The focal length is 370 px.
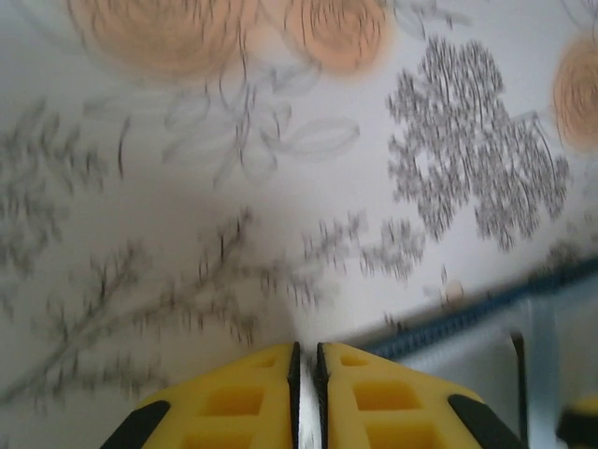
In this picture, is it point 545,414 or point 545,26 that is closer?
point 545,26

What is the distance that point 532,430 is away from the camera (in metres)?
0.139

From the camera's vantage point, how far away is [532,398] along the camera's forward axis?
13.9cm

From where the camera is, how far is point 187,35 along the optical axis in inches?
3.11

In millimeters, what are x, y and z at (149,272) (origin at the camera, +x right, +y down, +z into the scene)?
(-35, 11, 82)

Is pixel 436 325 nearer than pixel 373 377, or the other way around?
pixel 373 377

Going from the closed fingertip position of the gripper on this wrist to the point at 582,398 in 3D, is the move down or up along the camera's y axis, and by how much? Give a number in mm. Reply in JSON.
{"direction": "down", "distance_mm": 39}

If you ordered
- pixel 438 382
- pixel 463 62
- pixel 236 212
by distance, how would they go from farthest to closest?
pixel 463 62, pixel 236 212, pixel 438 382

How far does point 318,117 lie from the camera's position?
0.306ft

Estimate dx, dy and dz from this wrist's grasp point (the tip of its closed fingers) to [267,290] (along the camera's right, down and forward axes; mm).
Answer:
(-11, -18, 0)

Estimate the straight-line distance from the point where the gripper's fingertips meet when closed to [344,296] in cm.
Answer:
2.0

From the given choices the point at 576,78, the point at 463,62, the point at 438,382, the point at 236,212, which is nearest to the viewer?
the point at 438,382

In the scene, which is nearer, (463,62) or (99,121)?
(99,121)

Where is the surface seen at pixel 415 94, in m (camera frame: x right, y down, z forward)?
(0.033, -0.037, 0.104)

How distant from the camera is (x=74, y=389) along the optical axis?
0.079 m

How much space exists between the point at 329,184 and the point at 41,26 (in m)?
0.069

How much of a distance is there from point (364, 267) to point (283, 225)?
2.8 centimetres

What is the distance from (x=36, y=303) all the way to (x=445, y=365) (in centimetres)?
11.6

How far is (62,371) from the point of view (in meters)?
0.078

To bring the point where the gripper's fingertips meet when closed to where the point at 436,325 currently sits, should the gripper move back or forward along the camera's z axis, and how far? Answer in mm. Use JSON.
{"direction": "forward", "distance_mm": 23}

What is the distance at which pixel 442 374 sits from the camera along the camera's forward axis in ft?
0.391

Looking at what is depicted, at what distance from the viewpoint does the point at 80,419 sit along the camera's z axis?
8.0 centimetres

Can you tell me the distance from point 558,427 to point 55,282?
165mm

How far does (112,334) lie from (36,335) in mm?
14

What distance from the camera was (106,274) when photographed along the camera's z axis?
0.259ft

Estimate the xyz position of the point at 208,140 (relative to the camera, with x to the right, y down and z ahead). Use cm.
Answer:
(-2.2, -1.9, 8.4)

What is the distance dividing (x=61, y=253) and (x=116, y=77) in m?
0.038
